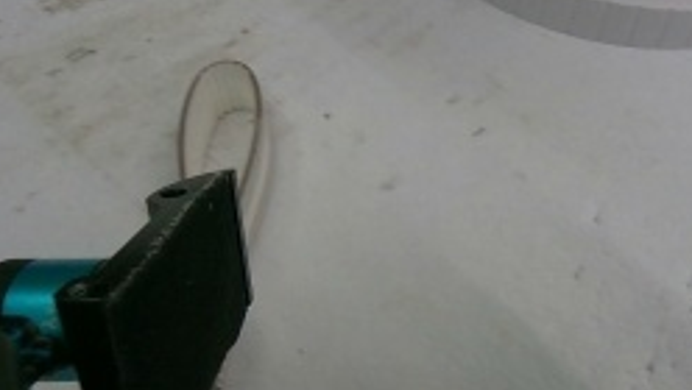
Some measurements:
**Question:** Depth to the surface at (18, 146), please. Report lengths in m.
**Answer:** approximately 0.180 metres

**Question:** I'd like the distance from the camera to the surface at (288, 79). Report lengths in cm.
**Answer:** approximately 19.1 centimetres

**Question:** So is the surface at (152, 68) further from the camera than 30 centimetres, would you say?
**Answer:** nope

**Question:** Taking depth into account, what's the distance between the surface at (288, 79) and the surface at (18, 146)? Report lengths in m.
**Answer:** approximately 0.076 metres

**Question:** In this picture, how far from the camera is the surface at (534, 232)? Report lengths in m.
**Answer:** approximately 0.150 metres

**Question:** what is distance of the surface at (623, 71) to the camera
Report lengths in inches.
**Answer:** approximately 7.3 inches

